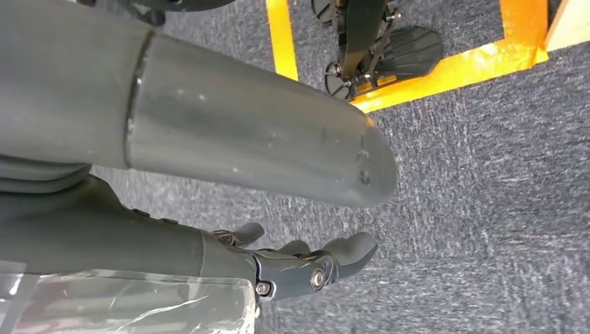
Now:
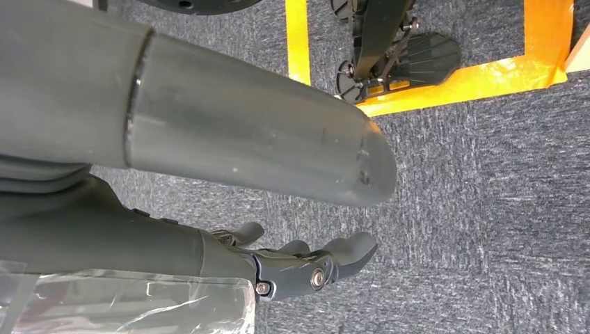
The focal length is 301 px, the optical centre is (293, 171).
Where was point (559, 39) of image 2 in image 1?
[536, 20]
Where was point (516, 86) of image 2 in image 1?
[500, 70]
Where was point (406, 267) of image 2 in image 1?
[412, 260]
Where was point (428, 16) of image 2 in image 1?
[408, 11]
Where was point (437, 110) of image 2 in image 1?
[427, 100]
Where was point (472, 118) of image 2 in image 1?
[461, 105]
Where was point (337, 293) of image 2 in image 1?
[346, 294]
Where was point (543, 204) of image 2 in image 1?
[541, 181]
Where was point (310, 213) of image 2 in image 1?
[311, 216]
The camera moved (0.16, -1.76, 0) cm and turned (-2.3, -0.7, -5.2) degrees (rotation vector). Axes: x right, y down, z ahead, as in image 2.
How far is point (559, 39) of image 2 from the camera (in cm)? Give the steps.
Same point in image 1: (536, 20)
Lens distortion: small
Corrected for the turn = (536, 20) rotated by (2.3, 0.7, 5.2) degrees = (561, 27)
Shift in y = 27 - 39 = -12 px
Pixels from centre = 27 - 171 = -144 px
Depth = (focal length * move down - pixels from centre * move ahead) / shift = (301 * (-1.76) - (-144) * 0) / (-12) = (-529.76 - 0) / (-12) = -529.76 / (-12) = 44.1 cm
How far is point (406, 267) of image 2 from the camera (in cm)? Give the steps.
Same point in image 1: (412, 260)
Lens distortion: small
Corrected for the turn = (412, 260) rotated by (2.3, 0.7, 5.2) degrees = (407, 258)
Shift in y = 258 - 267 = -9 px, too small to triangulate
Depth by eye ~ 56.8 cm
